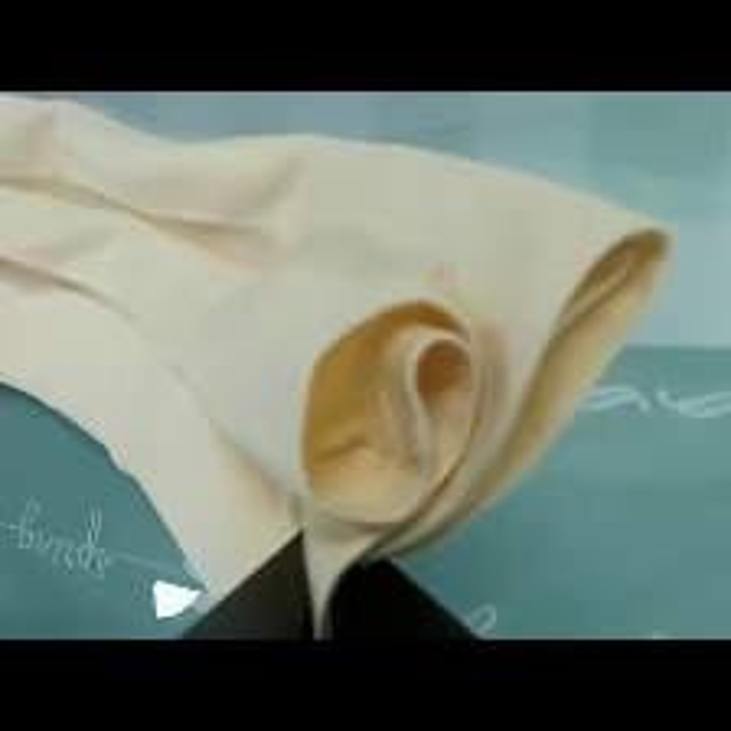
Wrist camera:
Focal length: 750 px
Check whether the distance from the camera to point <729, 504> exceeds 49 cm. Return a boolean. False
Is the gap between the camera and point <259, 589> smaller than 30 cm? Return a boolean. True
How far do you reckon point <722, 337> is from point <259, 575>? 18.1 cm
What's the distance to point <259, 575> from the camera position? 15.9 cm
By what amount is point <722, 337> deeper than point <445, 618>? 10.8 cm
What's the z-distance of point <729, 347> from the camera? 24.6 cm
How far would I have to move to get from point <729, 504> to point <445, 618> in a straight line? 15.8 cm
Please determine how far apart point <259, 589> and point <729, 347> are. 18.3 cm
